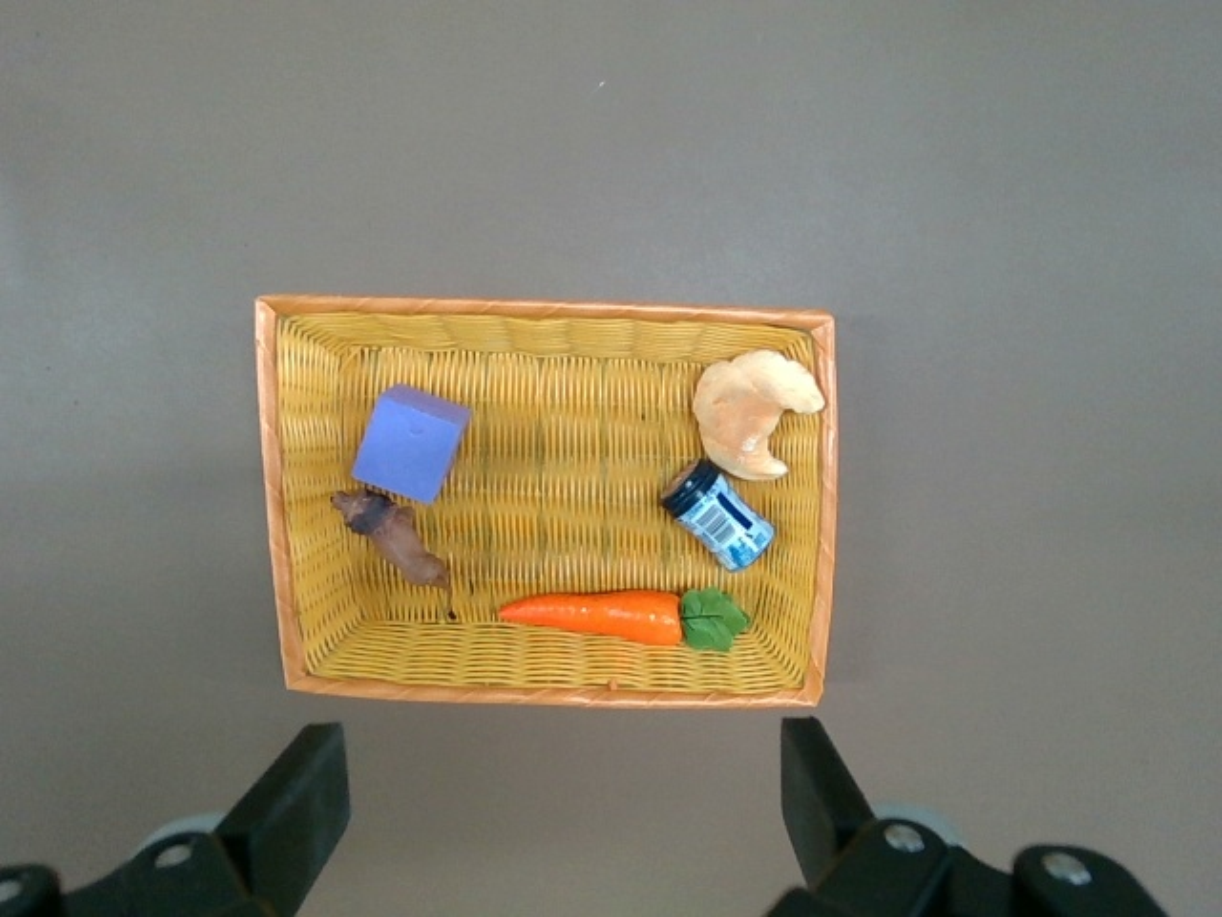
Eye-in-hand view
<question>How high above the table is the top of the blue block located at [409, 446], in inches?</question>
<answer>2.6</answer>
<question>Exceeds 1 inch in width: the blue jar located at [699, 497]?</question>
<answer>Yes.</answer>
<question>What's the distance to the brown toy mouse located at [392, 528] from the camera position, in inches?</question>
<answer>20.7</answer>
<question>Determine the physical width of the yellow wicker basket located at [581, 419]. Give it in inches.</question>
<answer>11.2</answer>
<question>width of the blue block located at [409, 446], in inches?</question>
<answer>2.5</answer>
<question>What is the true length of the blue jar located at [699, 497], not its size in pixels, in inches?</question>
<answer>3.3</answer>
